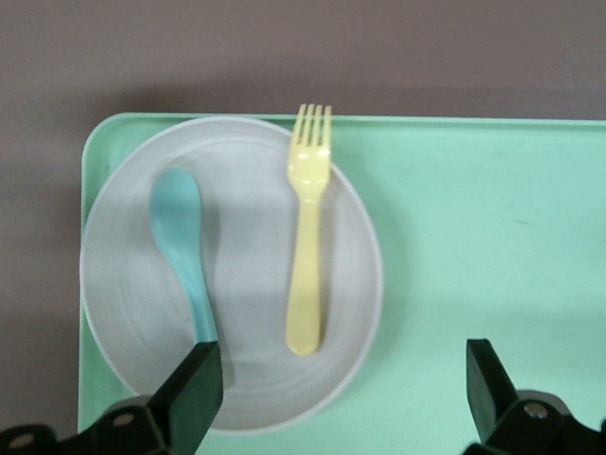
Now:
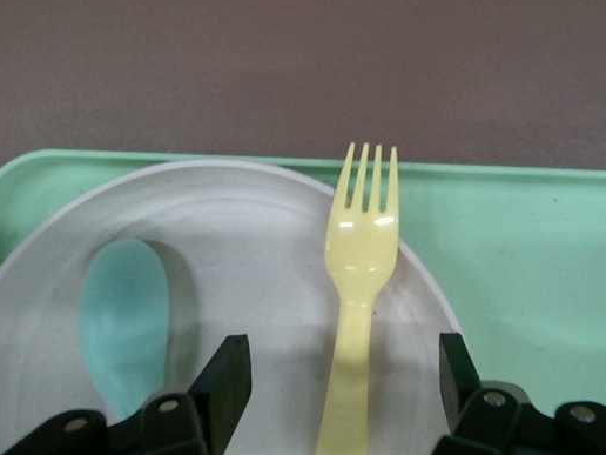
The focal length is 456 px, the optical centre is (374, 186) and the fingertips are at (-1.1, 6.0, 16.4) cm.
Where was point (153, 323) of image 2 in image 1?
[192, 218]
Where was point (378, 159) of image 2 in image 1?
[318, 113]
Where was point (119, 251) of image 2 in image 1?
[170, 175]
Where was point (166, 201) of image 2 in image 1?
[196, 143]
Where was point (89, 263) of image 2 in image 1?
[153, 183]
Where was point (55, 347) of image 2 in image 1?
[136, 234]
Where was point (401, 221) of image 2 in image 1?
[333, 152]
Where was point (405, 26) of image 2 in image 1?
[349, 21]
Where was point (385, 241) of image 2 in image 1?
[322, 164]
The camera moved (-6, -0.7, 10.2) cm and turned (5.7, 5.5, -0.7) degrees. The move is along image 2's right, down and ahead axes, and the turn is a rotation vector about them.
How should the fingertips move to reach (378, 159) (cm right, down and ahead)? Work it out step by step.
In image 1: (318, 113)
Lens distortion: small
Without the rotation = (318, 113) rotated by (-5.7, -5.5, 0.7) degrees = (274, 157)
Disparity in x = 274 − 378 = -104 px
Pixels from centre = 274 − 374 = -100 px
Depth = (focal length × move right − pixels from centre × move ahead) ÷ disparity = (456 × (-6) − (-100) × 10.2) ÷ (-104) = (-2736 − (-1020)) ÷ (-104) = -1716 ÷ (-104) = 16.5 cm
Right of the camera = (x − centre x) × depth ÷ focal length = (378 − 374) × 16.5 ÷ 456 = 0.1 cm
Down from the camera = (y − centre y) × depth ÷ focal length = (159 − 186) × 16.5 ÷ 456 = -1.0 cm
From the fingertips = (right, down, depth) − fingertips = (0.1, -1.0, 16.5) − (-1.1, 6.0, 16.4) = (1.2, -7.0, 0.1) cm
If I closed now, would that point be between the fingertips? no
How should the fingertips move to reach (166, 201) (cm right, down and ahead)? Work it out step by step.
In image 1: (196, 143)
Lens distortion: small
Without the rotation = (196, 143) rotated by (-5.7, -5.5, 0.7) degrees = (145, 185)
Disparity in x = 145 − 166 = -21 px
Pixels from centre = 145 − 374 = -229 px
Depth = (focal length × move right − pixels from centre × move ahead) ÷ disparity = (456 × (-6) − (-229) × 10.2) ÷ (-21) = (-2736 − (-2335.8)) ÷ (-21) = -400.2 ÷ (-21) = 19.1 cm
Right of the camera = (x − centre x) × depth ÷ focal length = (166 − 374) × 19.1 ÷ 456 = -8.7 cm
Down from the camera = (y − centre y) × depth ÷ focal length = (201 − 186) × 19.1 ÷ 456 = 0.6 cm
From the fingertips = (right, down, depth) − fingertips = (-8.7, 0.6, 19.1) − (-1.1, 6.0, 16.4) = (-7.6, -5.4, 2.7) cm
If I closed now, would that point be between the fingertips? no
